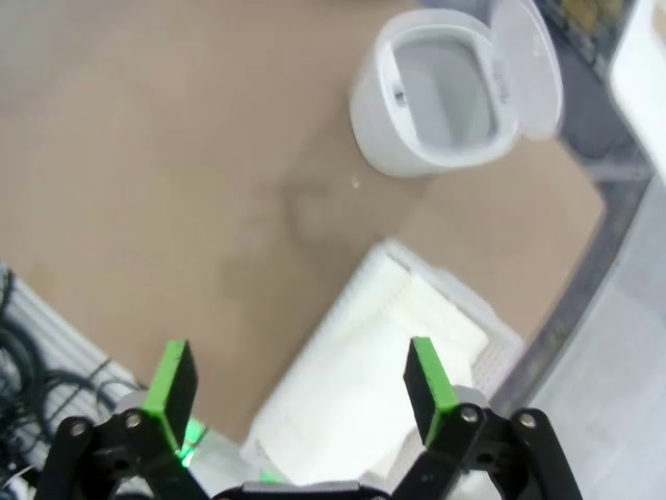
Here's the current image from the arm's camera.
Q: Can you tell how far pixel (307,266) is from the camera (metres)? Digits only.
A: 0.425
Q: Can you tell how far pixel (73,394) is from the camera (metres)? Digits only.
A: 0.543
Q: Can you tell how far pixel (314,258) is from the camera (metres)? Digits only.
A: 0.425
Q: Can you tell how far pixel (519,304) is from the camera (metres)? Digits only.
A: 0.456
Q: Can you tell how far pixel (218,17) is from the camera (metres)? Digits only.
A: 0.382
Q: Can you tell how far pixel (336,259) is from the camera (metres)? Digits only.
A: 0.427
